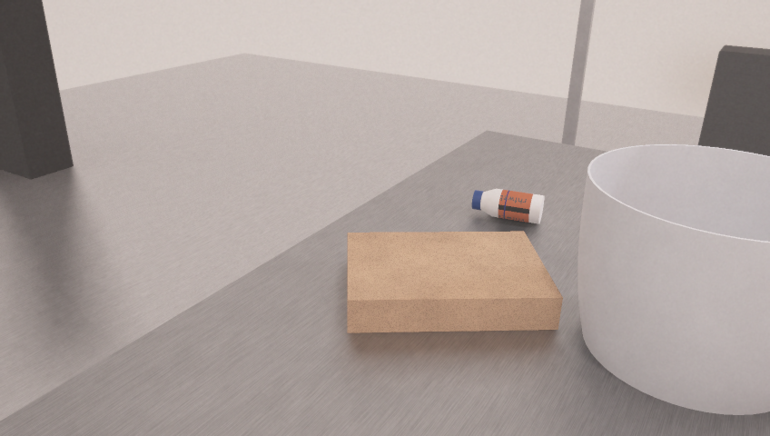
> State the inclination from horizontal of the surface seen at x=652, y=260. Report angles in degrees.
89
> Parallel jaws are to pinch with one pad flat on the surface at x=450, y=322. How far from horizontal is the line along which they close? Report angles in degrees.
0
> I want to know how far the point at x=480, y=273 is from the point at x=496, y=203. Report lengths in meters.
0.25
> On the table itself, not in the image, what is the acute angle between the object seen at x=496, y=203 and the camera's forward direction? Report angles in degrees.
70
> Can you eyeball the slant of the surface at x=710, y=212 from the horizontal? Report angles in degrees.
86
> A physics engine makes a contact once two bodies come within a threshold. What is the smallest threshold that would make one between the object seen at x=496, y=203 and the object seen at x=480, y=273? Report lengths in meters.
0.11
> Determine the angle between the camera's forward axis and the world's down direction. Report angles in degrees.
66
